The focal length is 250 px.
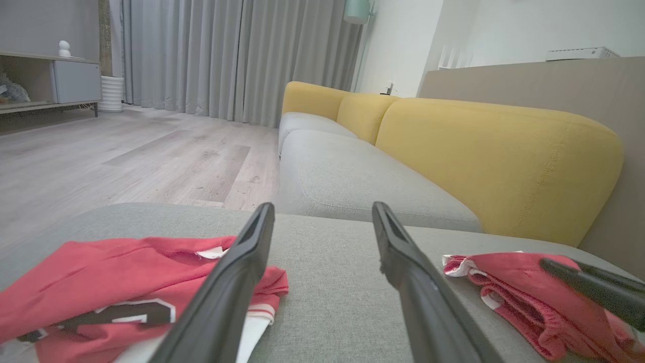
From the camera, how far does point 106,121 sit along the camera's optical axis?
7.080 feet

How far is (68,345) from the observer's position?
137 mm

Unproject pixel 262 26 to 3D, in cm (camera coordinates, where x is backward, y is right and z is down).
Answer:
(-307.9, -77.9, -212.6)

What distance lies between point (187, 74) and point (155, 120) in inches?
36.64

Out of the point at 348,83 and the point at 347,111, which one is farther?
the point at 348,83

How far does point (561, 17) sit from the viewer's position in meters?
1.10

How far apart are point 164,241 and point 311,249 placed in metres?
0.18

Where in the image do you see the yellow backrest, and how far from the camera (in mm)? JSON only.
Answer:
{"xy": [494, 152], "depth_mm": 771}

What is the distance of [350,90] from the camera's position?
3531 millimetres

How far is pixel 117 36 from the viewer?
9.135ft

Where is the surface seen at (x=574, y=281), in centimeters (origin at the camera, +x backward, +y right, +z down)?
(-22.3, 24.0, 8.5)

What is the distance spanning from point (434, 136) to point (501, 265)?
91.6cm

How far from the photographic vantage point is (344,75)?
11.453ft

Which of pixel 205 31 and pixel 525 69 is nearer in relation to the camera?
pixel 525 69

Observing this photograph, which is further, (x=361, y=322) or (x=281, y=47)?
(x=281, y=47)

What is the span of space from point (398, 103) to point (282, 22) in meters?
2.49

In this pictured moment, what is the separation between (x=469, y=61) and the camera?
165.9 centimetres

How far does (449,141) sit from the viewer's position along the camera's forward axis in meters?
0.98
